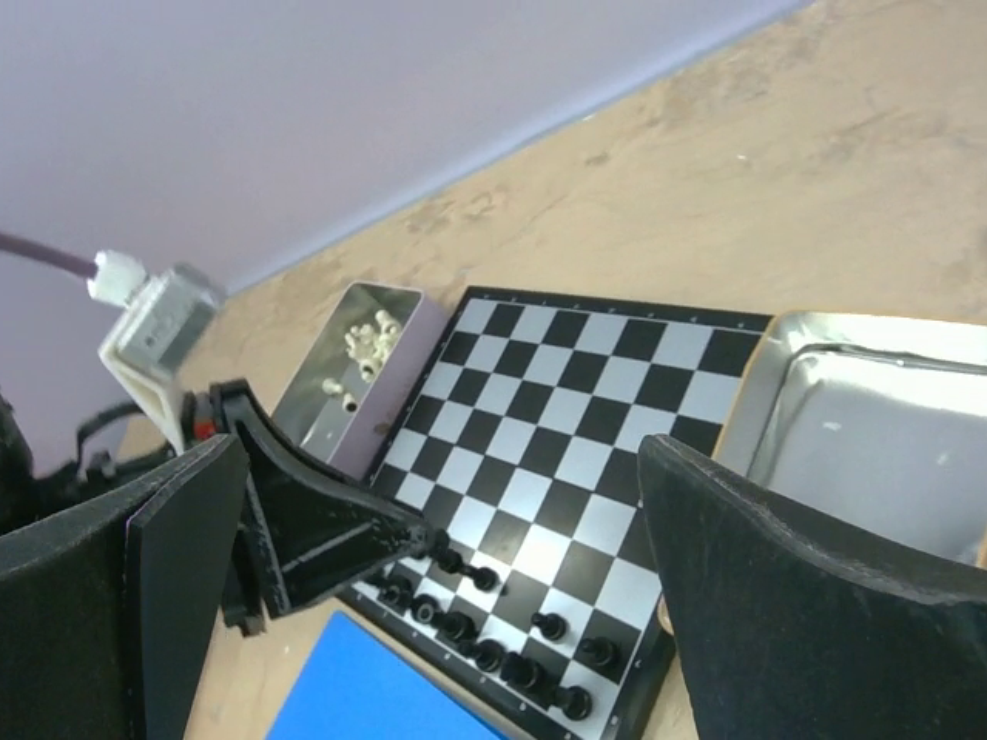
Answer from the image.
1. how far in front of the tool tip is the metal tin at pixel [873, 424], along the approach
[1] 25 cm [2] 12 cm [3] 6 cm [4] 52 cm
2
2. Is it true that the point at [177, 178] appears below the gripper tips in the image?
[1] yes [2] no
2
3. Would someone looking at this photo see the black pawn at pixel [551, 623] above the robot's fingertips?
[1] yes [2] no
2
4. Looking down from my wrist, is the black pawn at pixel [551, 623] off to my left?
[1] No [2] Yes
1
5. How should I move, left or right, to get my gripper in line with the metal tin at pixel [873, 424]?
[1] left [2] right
2
